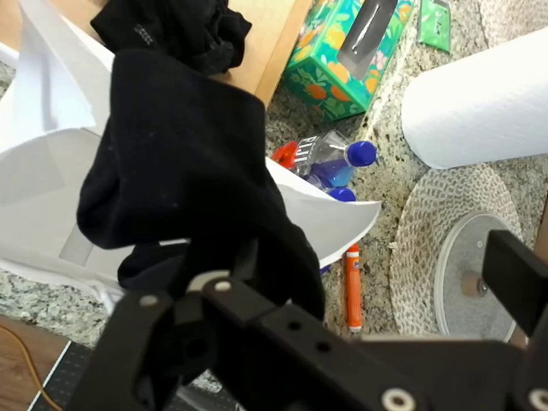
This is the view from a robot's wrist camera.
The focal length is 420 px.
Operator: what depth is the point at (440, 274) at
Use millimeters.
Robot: About 616 mm.
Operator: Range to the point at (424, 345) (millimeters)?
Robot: About 94 mm.
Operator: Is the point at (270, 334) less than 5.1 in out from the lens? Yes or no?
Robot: Yes.
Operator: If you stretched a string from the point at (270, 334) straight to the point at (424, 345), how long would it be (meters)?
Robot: About 0.036 m.
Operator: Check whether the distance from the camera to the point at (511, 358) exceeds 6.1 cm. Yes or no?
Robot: Yes.
